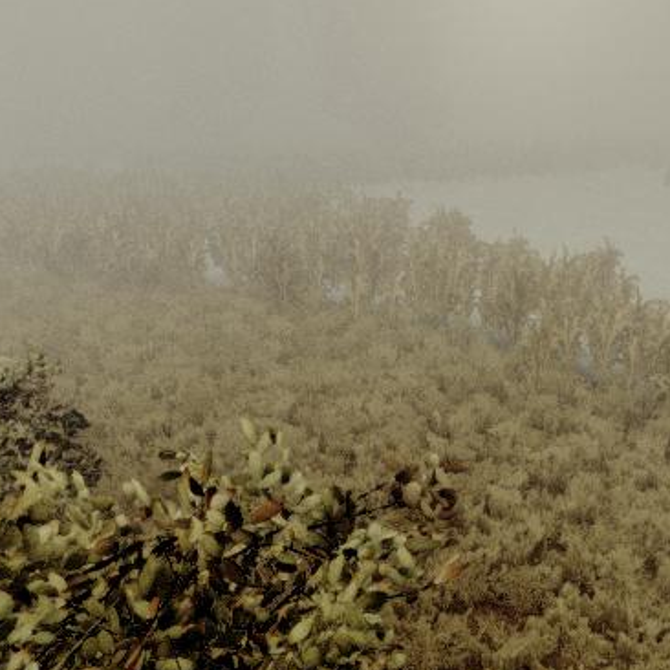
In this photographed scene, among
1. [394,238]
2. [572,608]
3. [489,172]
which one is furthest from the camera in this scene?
[489,172]

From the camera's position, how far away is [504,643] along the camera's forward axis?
5098 mm

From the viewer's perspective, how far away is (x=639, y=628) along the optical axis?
507 centimetres

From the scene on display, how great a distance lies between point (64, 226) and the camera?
72.2ft

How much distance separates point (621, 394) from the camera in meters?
9.14

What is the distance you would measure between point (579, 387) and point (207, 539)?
8737mm

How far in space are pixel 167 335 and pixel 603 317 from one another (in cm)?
966

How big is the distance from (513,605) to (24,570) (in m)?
4.91

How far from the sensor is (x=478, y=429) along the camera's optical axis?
9395 mm

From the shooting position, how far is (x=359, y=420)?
9546 mm

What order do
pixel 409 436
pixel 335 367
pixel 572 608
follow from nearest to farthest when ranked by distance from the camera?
pixel 572 608 < pixel 409 436 < pixel 335 367

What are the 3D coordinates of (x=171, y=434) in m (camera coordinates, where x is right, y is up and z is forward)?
(-2.69, -1.74, 10.08)

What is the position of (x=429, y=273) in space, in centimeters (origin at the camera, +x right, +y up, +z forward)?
(249, 149, 1538)

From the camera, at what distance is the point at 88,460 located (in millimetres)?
8049

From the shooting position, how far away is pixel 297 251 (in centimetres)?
1689

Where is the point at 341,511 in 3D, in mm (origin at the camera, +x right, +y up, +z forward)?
(37, -933, 2981)

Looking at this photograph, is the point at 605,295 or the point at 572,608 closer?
the point at 572,608

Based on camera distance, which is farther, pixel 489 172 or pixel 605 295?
pixel 489 172

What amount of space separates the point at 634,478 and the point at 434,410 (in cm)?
342

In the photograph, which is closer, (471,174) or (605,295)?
(605,295)
